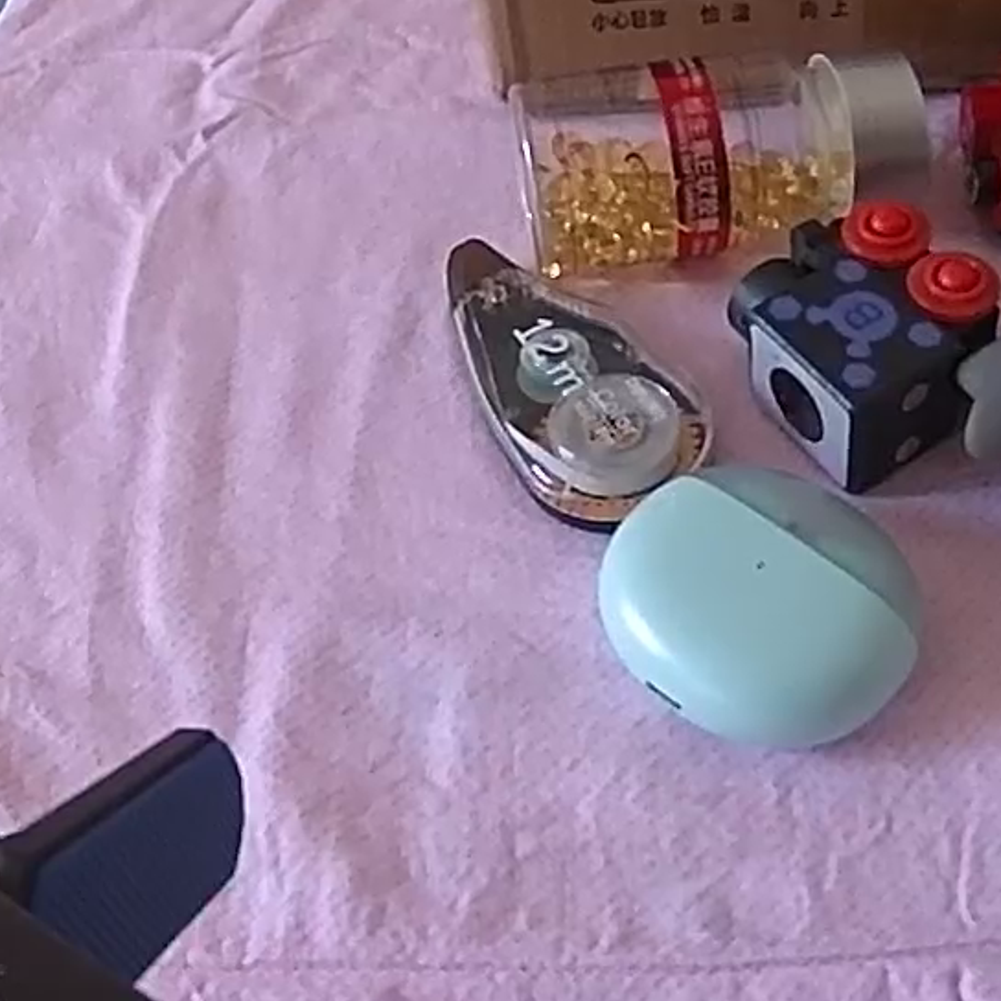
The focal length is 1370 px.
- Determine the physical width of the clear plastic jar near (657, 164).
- 2 inches
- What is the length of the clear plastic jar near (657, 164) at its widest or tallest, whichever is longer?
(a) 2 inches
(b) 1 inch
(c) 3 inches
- (c)
